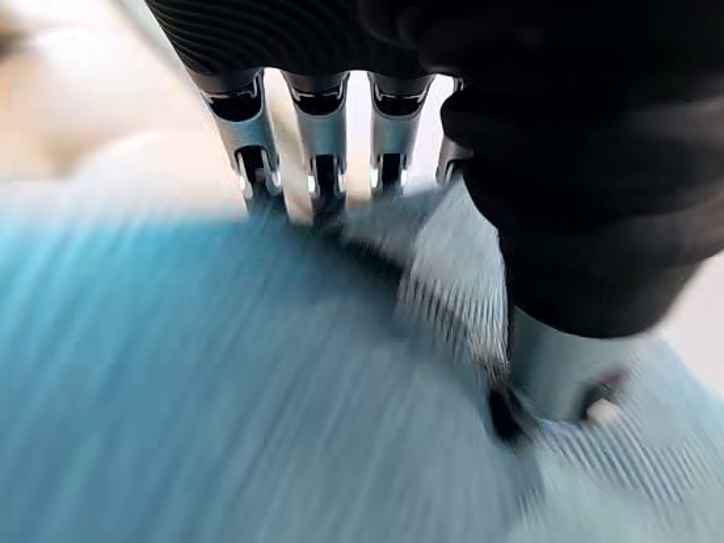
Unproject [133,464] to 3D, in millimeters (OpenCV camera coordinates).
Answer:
(-38, 32, 67)

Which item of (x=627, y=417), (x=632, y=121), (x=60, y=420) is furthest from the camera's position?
(x=627, y=417)

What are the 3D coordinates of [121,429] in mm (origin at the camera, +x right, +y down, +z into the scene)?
(-42, 27, 70)

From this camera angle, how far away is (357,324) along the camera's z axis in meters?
0.084

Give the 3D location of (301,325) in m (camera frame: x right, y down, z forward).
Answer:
(-0.012, 0.011, 0.082)

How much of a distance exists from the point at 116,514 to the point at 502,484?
7.4 cm

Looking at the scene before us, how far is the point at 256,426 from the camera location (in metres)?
0.073

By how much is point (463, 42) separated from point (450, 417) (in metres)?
0.076

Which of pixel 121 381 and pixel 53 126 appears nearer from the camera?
pixel 121 381

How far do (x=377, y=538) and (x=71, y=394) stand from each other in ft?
0.202

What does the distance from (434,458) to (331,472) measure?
0.088 feet

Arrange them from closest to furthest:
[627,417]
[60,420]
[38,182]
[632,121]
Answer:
1. [632,121]
2. [60,420]
3. [627,417]
4. [38,182]

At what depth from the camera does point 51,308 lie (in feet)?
0.265

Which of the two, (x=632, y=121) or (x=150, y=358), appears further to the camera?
(x=150, y=358)

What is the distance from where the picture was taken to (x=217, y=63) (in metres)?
0.095

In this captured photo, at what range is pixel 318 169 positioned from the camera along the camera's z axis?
0.520 feet

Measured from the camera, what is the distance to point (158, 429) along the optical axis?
0.070 meters

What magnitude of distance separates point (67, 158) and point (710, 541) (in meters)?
0.533

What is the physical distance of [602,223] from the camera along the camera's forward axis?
0.183 ft

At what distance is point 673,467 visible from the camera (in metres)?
0.090

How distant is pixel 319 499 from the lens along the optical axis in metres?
0.070

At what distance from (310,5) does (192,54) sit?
3.8 cm

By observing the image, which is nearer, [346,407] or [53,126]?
[346,407]
